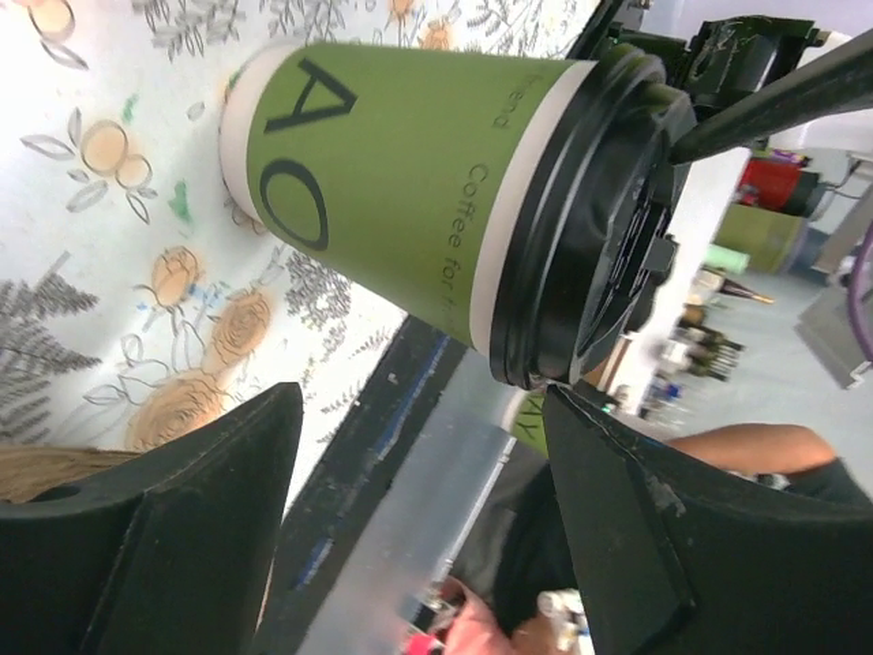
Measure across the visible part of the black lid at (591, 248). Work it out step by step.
Physical span ≈ 7.7 cm
Opposite edges: (550, 380), (652, 58)
Apparent span = √((652 − 550)² + (380 − 58)²) = 338 px
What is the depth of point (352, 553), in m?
0.41
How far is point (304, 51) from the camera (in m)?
0.16
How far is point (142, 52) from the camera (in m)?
0.13
